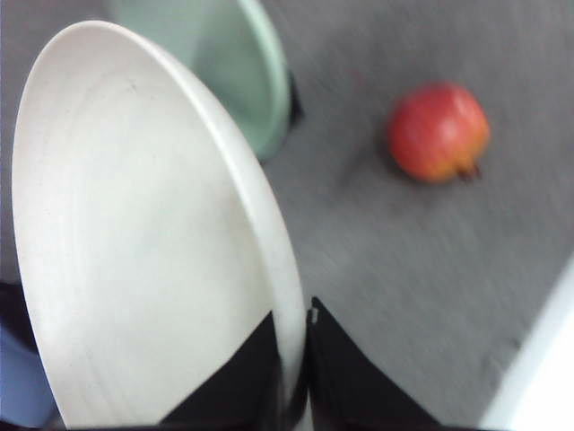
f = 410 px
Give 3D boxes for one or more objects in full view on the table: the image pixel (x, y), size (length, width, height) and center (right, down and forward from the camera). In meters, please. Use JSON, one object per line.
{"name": "red pomegranate", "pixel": [437, 132], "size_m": [0.077, 0.074, 0.063], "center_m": [0.128, -0.066, 0.355]}

